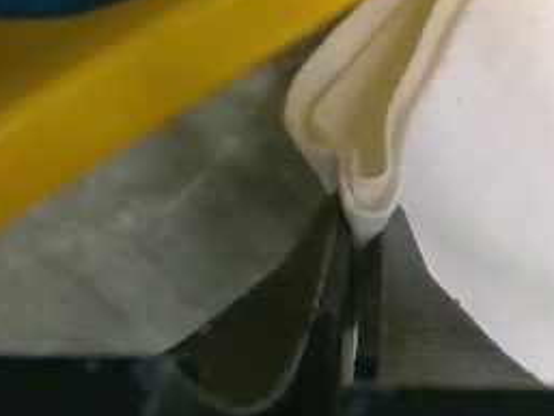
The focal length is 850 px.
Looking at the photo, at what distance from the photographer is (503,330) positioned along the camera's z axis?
0.709 ft

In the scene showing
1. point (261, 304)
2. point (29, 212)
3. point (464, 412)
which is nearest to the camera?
point (464, 412)

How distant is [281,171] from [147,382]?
147 mm

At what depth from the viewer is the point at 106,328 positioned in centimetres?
18.8

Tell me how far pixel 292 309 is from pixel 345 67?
8.6 centimetres

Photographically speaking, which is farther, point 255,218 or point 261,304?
point 255,218

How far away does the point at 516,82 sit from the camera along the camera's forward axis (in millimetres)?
191

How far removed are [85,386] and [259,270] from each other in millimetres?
157

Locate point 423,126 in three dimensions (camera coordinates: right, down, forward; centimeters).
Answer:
(3.3, -1.9, 18.8)

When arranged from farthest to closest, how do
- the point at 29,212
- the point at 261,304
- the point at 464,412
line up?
the point at 29,212 → the point at 261,304 → the point at 464,412

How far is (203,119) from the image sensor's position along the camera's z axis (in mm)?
176

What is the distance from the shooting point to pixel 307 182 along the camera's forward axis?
0.187m

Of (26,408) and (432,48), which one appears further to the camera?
(432,48)

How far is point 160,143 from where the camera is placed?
0.176 metres

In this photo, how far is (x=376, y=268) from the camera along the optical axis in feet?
0.363

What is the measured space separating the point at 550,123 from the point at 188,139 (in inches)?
3.40

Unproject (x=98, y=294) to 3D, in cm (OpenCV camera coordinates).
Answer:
(-3.6, 1.7, 18.5)

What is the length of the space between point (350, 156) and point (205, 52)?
0.061 metres

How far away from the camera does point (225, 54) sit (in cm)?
11.0

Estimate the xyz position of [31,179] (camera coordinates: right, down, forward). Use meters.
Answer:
(-0.030, -0.004, 0.110)

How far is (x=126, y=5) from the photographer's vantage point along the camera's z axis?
0.115m

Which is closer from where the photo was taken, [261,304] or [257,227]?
[261,304]

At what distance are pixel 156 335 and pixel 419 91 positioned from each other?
78 millimetres
